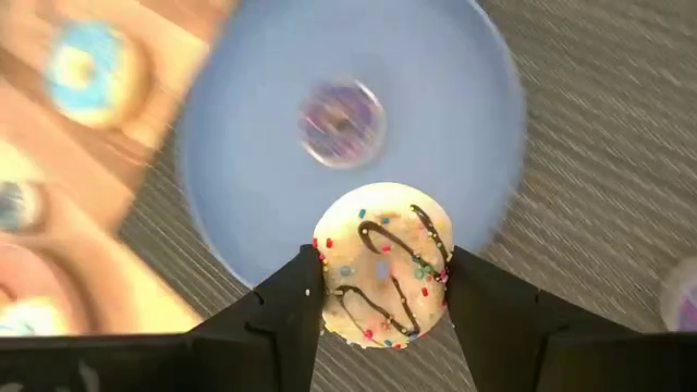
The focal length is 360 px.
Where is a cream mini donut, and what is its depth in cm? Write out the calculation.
Position in the image: (383, 230)
Endpoints: (382, 183), (382, 346)
Apparent size = 346 - 183 = 163 px
Real size ~ 4.7 cm
Distance = focal length * real size / apparent size = 360 * 4.7 / 163 = 10.4 cm
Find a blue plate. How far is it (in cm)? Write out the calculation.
Position in the image: (422, 49)
Endpoints: (180, 153), (523, 101)
Apparent size = sqrt((523 - 180)**2 + (153 - 101)**2) = 347 px
Real size ~ 19.1 cm
Distance = focal length * real size / apparent size = 360 * 19.1 / 347 = 19.8 cm
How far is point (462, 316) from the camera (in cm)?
9.2
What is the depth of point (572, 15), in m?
0.184
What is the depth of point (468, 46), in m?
0.182
